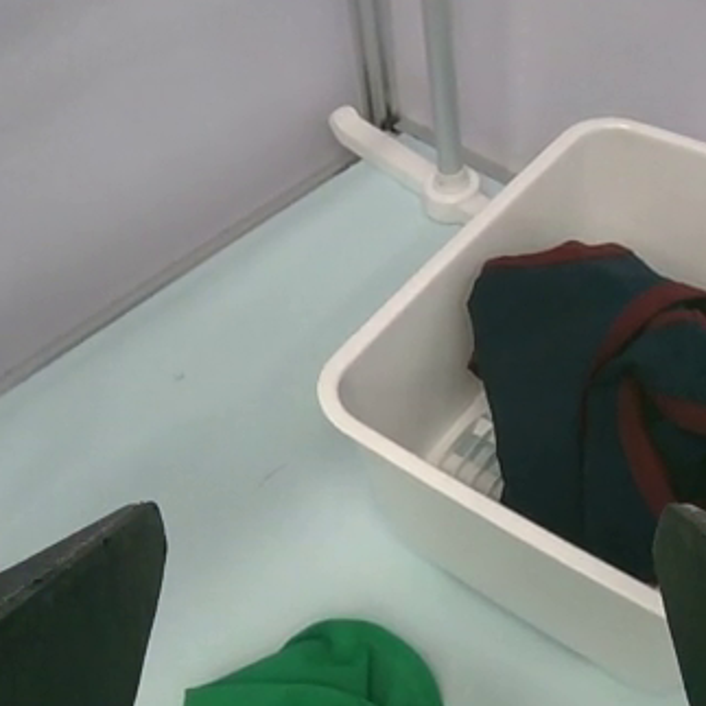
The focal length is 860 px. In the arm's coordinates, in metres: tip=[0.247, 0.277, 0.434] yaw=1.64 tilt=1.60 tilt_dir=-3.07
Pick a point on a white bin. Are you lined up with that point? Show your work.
White bin: pixel (363, 368)
Spot straight below the gripper: below the image
Gap right in the image: about -0.054 m
Gap up in the image: about 0.290 m
Image right, in the arm's axes = (cos(yaw), sin(yaw)) = (cos(1.64), sin(1.64)) = (-0.069, 0.998)
Image up, in the arm's axes = (-sin(yaw), cos(yaw)) = (-0.998, -0.069)
Move = gap right * image right + gap up * image up = -0.054 * (-0.069, 0.998) + 0.290 * (-0.998, -0.069) = (-0.286, -0.074) m
New position = tip + move = (0.247, 0.277) + (-0.286, -0.074) = (-0.039, 0.203) m
Distance to move = sqrt((-0.286)^2 + (-0.074)^2) = 0.295 m
Lined up (within 0.02 m)? 0.295 >= 0.02, so no
